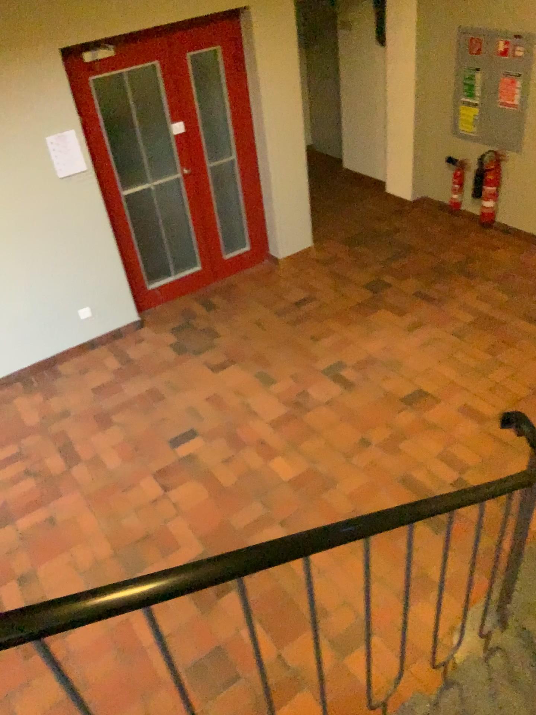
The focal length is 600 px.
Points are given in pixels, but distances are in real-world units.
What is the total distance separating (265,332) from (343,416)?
122 cm

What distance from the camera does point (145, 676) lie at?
2.75 m

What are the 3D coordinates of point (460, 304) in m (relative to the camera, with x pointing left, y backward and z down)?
(-1.62, -4.98, -0.38)

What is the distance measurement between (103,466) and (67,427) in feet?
1.73

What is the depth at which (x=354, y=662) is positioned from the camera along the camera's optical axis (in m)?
2.65

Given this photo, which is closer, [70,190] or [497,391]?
[497,391]

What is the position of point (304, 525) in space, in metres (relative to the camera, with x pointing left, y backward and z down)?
(-0.21, -3.38, 0.99)

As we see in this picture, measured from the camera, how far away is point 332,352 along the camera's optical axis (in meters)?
4.59

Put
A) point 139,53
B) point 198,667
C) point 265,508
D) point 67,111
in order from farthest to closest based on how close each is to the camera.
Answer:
point 139,53
point 67,111
point 265,508
point 198,667

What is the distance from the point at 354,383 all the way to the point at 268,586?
5.49ft

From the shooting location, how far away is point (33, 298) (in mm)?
4559

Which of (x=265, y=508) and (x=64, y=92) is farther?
(x=64, y=92)

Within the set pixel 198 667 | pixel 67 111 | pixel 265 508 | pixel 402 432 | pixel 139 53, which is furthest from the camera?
pixel 139 53

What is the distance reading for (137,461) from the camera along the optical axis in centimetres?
391

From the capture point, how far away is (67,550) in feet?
11.1

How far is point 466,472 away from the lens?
11.5ft

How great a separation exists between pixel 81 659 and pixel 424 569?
1.73 m

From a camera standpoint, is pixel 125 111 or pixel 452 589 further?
pixel 125 111

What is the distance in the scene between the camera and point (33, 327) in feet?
15.3

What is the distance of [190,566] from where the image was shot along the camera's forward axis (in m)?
1.09

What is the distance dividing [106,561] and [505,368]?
115 inches

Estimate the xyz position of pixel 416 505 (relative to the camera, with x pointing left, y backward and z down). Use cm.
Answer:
(-34, -137, 36)

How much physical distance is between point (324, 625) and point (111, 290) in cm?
317
